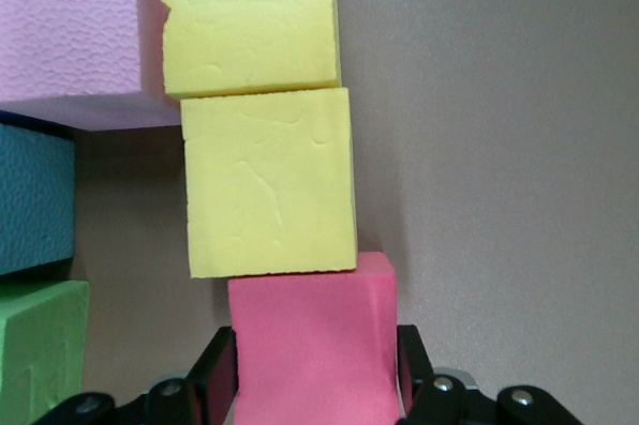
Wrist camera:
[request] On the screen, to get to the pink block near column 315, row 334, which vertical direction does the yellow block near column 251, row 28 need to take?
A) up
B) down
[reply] B
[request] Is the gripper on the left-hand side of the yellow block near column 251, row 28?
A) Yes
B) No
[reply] B
